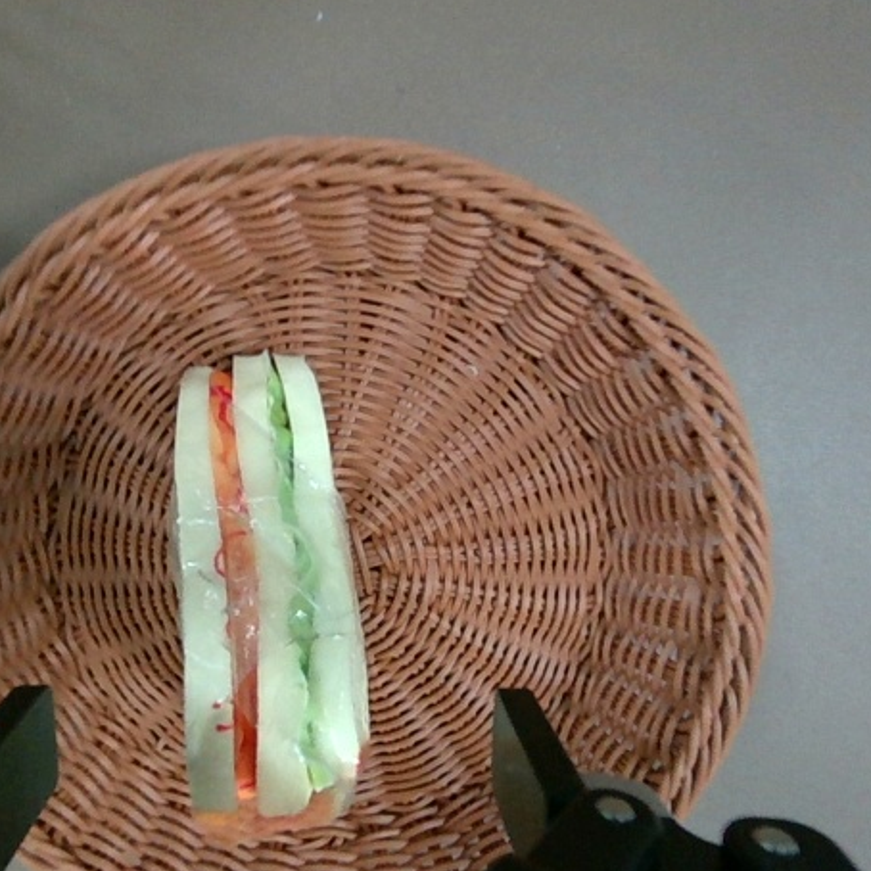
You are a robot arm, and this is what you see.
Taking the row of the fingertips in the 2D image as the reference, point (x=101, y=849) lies below it.
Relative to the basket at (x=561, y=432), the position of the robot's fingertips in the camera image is lower.
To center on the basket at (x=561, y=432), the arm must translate right.
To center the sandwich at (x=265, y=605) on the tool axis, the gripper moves 0.7 centimeters to the left and 0.5 centimeters up.
